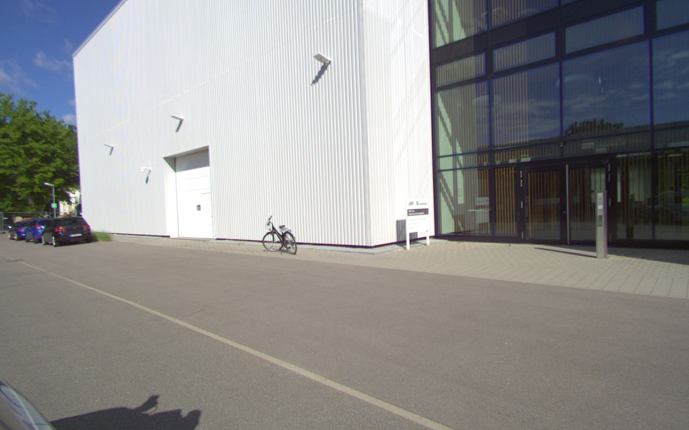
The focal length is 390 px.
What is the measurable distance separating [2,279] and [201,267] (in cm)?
515

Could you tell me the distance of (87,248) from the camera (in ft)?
61.1

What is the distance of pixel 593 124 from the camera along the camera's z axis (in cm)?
1118

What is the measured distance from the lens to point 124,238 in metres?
24.6

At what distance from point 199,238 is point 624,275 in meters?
18.1

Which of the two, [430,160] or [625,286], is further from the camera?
[430,160]

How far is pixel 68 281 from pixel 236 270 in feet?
14.1

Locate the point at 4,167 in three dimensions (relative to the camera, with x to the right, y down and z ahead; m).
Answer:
(-35.52, -4.79, 39.72)

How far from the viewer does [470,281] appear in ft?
23.5

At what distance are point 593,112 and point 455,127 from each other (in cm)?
407

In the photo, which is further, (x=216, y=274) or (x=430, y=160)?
(x=430, y=160)

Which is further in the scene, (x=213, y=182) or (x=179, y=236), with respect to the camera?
(x=179, y=236)

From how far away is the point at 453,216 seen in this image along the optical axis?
51.7 ft

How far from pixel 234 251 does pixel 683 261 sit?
1228cm

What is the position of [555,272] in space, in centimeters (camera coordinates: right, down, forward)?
(409, 107, 769)

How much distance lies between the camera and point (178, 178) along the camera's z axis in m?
21.4

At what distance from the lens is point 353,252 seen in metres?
11.7

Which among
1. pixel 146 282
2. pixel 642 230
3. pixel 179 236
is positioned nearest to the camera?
pixel 146 282

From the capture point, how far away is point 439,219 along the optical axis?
584 inches

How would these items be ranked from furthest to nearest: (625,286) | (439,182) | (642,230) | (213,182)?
1. (213,182)
2. (439,182)
3. (642,230)
4. (625,286)

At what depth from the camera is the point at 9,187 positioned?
44.1 metres

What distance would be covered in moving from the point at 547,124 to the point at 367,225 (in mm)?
6218

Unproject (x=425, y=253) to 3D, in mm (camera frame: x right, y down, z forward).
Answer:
(2292, 1055, 11184)
